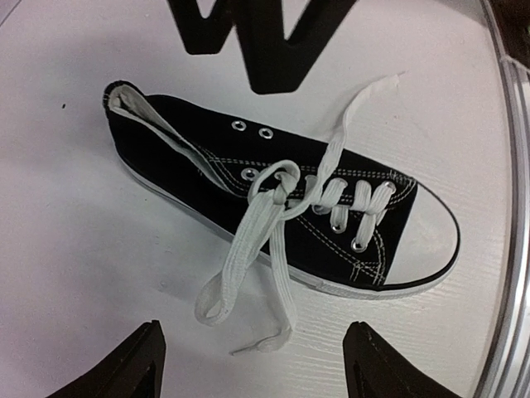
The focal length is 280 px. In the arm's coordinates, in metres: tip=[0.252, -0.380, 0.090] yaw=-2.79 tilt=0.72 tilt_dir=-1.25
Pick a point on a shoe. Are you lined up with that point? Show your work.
Shoe: pixel (207, 177)
Going straight down, the gripper lands at: (256, 307)
Error right in the image ≈ -0.026 m
Error up in the image ≈ 0.074 m
Image right, in the arm's axes = (cos(yaw), sin(yaw)) = (cos(-2.79), sin(-2.79)) = (-0.939, -0.344)
Image up, in the arm's axes = (-sin(yaw), cos(yaw)) = (0.344, -0.939)
Move = error right × image right + error up × image up = -0.026 × (-0.939, -0.344) + 0.074 × (0.344, -0.939) = (0.050, -0.061) m
Goal = tip + move = (0.252, -0.380) + (0.050, -0.061) = (0.302, -0.441) m
Length of the move = √(0.050² + (-0.061)²) = 0.079 m
Lined up (within 0.02 m)? 0.079 ≥ 0.02, so no
